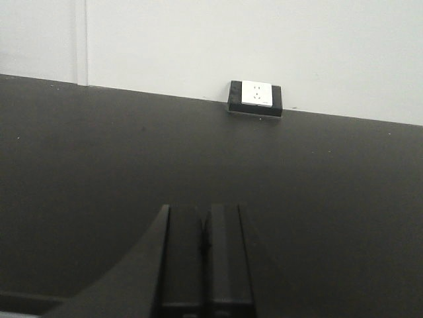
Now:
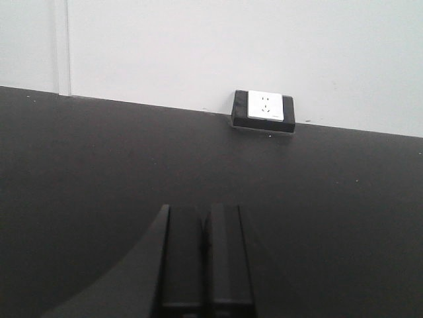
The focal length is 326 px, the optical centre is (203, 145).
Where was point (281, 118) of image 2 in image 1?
[270, 104]
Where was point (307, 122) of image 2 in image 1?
[293, 108]
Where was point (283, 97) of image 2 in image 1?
[273, 86]
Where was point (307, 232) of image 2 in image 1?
[282, 183]
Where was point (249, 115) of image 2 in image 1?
[243, 102]
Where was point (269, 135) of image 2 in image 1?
[260, 118]
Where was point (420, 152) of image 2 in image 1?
[389, 133]
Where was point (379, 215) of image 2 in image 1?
[342, 175]
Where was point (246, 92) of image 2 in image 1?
[240, 82]
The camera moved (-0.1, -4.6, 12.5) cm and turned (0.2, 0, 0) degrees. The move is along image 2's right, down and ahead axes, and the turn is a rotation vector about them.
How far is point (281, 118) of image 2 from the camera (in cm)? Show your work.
In image 1: (270, 104)
Lens distortion: small
Corrected for the turn = (270, 104) rotated by (-0.2, 0, 0) degrees = (270, 105)
Disparity in y = 105 - 118 = -13 px
Pixels from centre = 105 - 145 = -40 px
Depth = (focal length * move down - pixels from centre * move ahead) / disparity = (326 * (-4.6) - (-40) * 12.5) / (-13) = (-1499.6 - (-500)) / (-13) = -999.6 / (-13) = 76.9 cm
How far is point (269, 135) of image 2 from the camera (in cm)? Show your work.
In image 1: (260, 118)
Lens distortion: small
Corrected for the turn = (260, 118) rotated by (-0.2, 0, 0) degrees = (260, 119)
Disparity in y = 119 - 135 = -16 px
Pixels from centre = 119 - 145 = -26 px
Depth = (focal length * move down - pixels from centre * move ahead) / disparity = (326 * (-4.6) - (-26) * 12.5) / (-16) = (-1499.6 - (-325)) / (-16) = -1174.6 / (-16) = 73.4 cm
